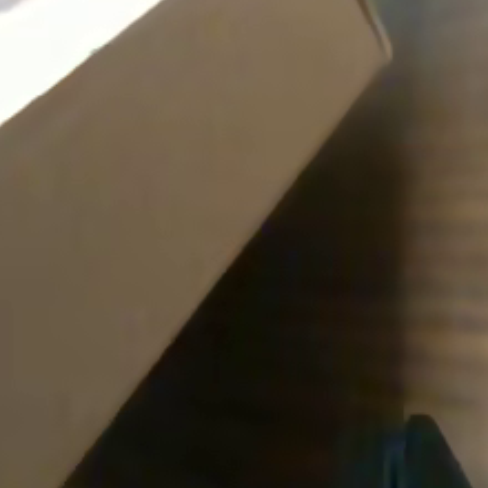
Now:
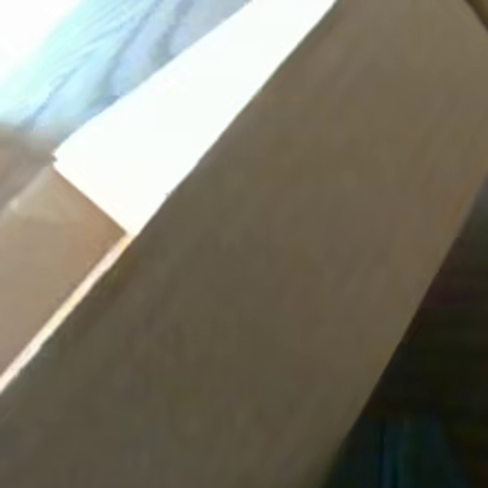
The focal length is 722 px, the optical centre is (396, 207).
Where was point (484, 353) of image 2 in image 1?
[291, 228]
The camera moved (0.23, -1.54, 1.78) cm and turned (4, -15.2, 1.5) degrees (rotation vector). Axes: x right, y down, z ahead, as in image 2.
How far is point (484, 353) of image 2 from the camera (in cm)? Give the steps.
In image 1: (291, 228)
Lens distortion: small
Without the rotation = (291, 228) rotated by (-4, 15.2, -1.5) degrees = (485, 279)
Shift in y = 279 − 353 = -74 px
Pixels from centre = 279 − 207 = 72 px
Depth = (focal length × move down − pixels from centre × move ahead) / shift = (722 × (-1.54) − 72 × 1.78) / (-74) = (-1111.88 − 128.16) / (-74) = -1240.04 / (-74) = 16.8 cm
